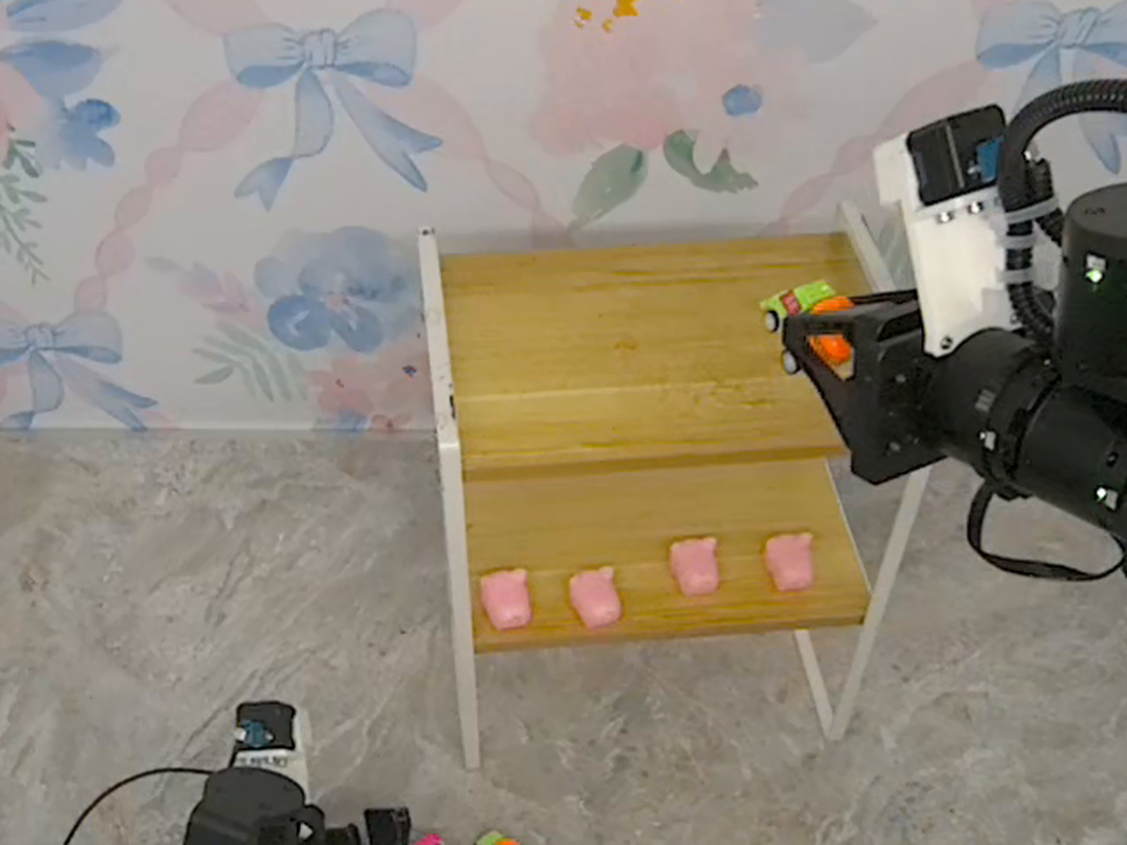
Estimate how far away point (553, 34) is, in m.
0.96
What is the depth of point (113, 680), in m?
1.06
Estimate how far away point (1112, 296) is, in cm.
44.7
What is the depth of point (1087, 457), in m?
0.49
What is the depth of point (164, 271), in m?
1.12
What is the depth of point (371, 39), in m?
0.96
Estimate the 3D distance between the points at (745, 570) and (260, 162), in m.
0.50
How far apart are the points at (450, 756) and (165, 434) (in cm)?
45.7
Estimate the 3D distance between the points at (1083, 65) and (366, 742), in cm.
74.6
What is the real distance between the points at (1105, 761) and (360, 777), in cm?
57.6
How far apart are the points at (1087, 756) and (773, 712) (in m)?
0.24
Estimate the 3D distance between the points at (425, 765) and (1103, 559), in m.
0.61
